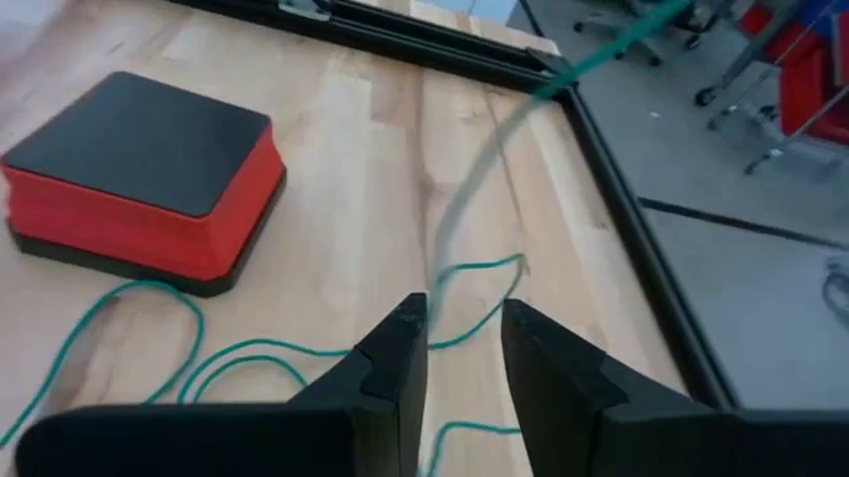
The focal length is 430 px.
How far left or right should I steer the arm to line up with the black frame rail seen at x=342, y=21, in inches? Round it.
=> Around 4 in to the left.
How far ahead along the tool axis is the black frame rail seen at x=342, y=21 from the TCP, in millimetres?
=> Around 404 mm forward.
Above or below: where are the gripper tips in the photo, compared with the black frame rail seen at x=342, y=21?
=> The gripper tips appear below the black frame rail seen at x=342, y=21 in the photo.
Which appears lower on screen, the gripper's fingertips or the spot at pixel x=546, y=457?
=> The spot at pixel x=546, y=457 is lower in the photo.
